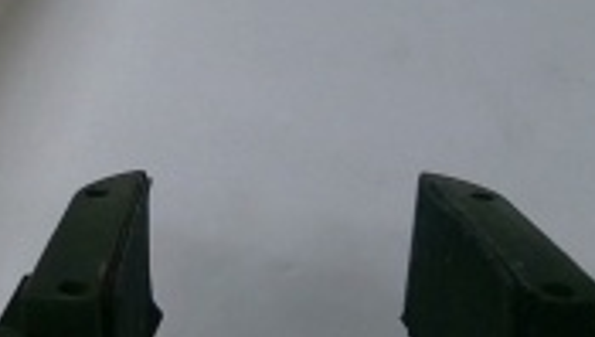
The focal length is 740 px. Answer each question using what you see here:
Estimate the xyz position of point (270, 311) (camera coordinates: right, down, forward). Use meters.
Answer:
(-0.005, 0.026, 0.134)

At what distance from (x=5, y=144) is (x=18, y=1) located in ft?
0.156

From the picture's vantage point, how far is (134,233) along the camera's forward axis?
0.295 ft

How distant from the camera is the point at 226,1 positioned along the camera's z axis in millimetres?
185

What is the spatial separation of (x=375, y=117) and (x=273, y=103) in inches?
0.88

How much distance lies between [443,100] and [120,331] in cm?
10.6

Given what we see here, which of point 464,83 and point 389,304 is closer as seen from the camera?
point 389,304

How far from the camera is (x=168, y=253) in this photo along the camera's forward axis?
0.141 meters

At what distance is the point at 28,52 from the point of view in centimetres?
17.4

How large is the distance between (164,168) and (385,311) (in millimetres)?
54

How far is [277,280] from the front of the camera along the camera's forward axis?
0.138 meters

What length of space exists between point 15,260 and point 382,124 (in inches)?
3.18

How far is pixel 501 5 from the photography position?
183mm

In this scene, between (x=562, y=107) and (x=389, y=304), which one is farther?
(x=562, y=107)

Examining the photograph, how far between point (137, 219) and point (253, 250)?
51 millimetres

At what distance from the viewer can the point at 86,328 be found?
0.072 meters

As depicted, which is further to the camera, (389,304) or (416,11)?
(416,11)

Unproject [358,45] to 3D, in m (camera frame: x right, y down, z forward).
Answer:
(0.013, -0.028, 0.175)

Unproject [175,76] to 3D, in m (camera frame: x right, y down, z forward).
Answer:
(-0.029, -0.021, 0.169)

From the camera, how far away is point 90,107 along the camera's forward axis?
0.164 meters

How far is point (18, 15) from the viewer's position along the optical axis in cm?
18.2
